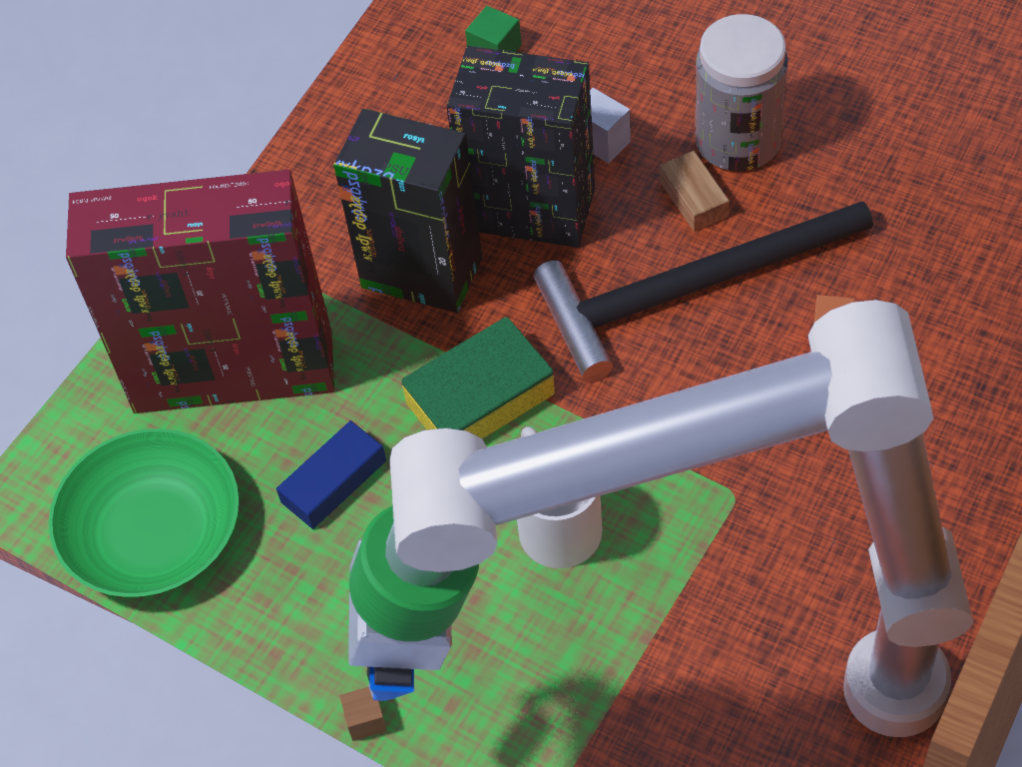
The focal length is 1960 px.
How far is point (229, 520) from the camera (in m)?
1.53
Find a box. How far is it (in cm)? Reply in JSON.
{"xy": [203, 290], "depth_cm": 148.6}
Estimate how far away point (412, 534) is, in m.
1.09
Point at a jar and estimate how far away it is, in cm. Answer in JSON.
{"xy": [741, 92], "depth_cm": 162.6}
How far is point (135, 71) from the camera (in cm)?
297.2
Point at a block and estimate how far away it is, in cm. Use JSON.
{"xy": [694, 191], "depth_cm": 167.9}
